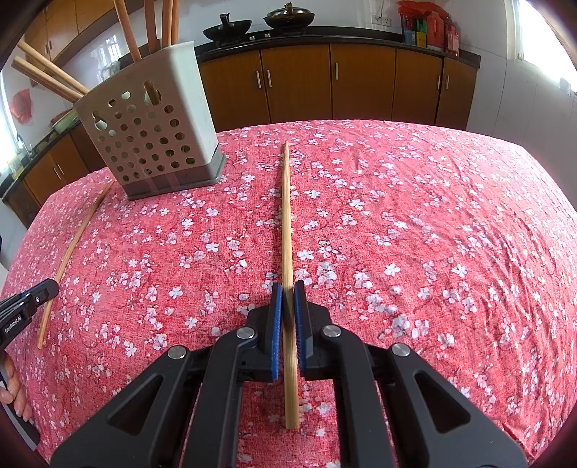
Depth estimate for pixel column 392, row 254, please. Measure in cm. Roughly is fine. Approximately 14 centimetres
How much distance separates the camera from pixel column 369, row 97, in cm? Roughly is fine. Approximately 112 centimetres
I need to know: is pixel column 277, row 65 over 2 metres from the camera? Nope
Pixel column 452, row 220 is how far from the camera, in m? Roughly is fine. Approximately 0.16 metres
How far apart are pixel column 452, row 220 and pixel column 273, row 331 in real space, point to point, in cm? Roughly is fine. Approximately 17 centimetres
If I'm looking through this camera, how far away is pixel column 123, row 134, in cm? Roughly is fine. Approximately 16 centimetres
